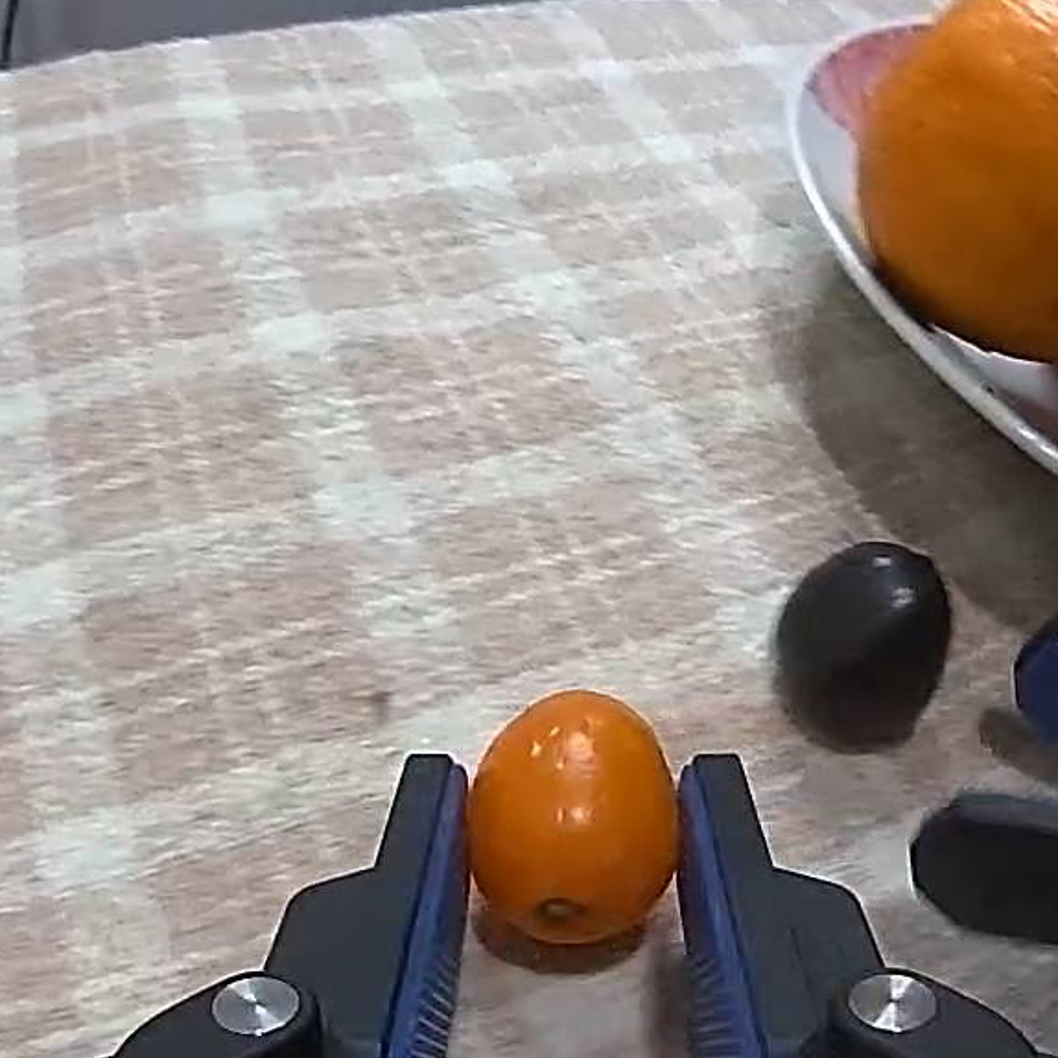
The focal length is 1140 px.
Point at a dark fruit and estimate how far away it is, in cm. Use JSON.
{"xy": [867, 625], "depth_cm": 14.4}
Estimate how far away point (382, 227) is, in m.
0.21
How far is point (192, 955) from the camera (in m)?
0.12
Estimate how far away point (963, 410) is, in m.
0.20
